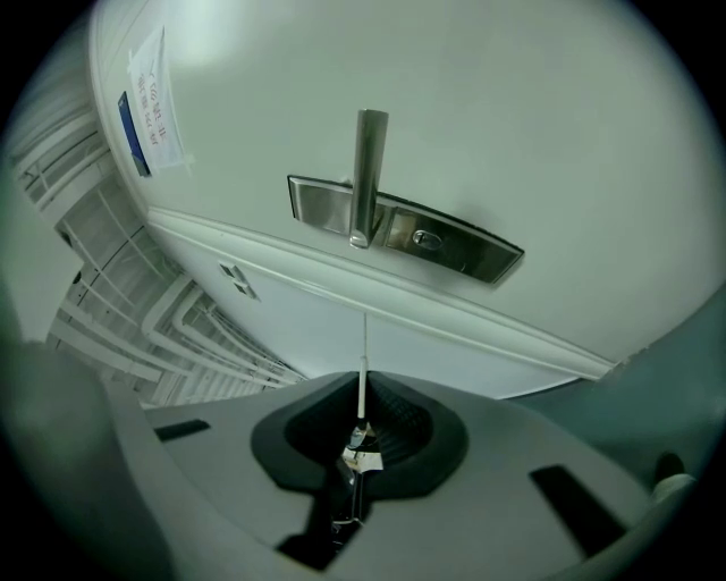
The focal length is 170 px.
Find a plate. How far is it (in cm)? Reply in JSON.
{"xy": [454, 241], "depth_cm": 18.7}
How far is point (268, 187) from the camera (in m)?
0.215
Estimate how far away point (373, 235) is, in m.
0.197
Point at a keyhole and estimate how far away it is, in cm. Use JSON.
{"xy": [427, 238], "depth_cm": 19.6}
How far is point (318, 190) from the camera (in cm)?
19.1
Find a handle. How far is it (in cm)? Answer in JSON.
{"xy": [368, 170], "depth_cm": 11.4}
